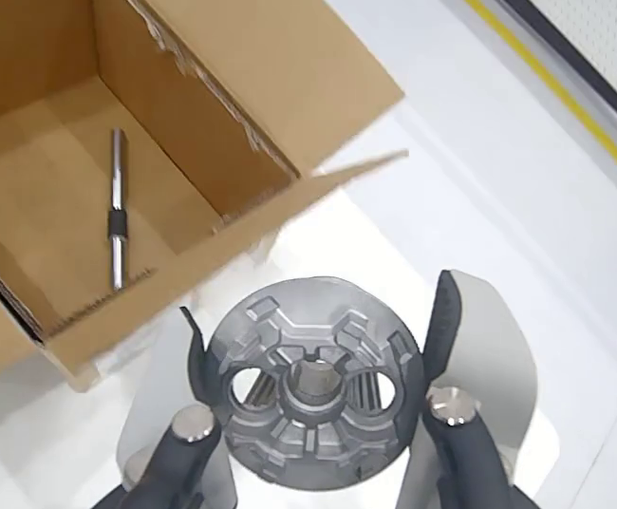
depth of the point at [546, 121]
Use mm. 1893
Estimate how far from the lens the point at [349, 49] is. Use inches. 16.4
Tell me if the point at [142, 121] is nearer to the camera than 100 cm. Yes.
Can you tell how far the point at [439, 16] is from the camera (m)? 1.947
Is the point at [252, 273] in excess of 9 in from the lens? Yes.
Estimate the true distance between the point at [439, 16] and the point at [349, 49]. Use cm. 181.0
